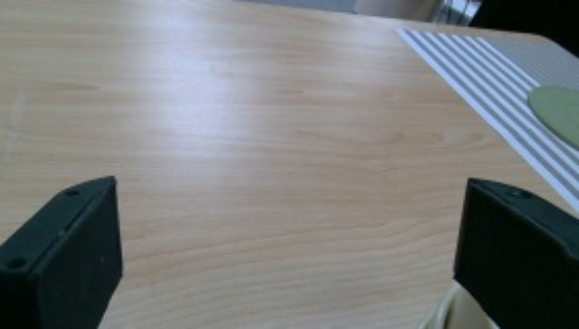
Identify the one closer to the camera: the point at 400,296 or the point at 139,83.
[A] the point at 139,83 [B] the point at 400,296
B
Does the point at 435,272 sit beyond the 0.1 m mark from the camera?
[A] No [B] Yes
B
How much farther off is the point at 251,150 than the point at 528,323?
[A] 0.055 m [B] 0.116 m [C] 0.515 m [D] 0.244 m
D
Can you tell me which is farther away, the point at 265,309 or the point at 100,100?
[A] the point at 100,100 [B] the point at 265,309
A
Taking depth into account, what's the distance between the point at 251,150 and the point at 139,83?
[A] 0.108 m [B] 0.063 m
A
Distance, the point at 435,272 to the point at 528,323?
[A] 0.215 m [B] 0.920 m [C] 1.902 m [D] 0.445 m
A
how far apart the point at 265,309 and the point at 100,100
[A] 0.130 m [B] 0.197 m [C] 0.086 m [D] 0.057 m
B
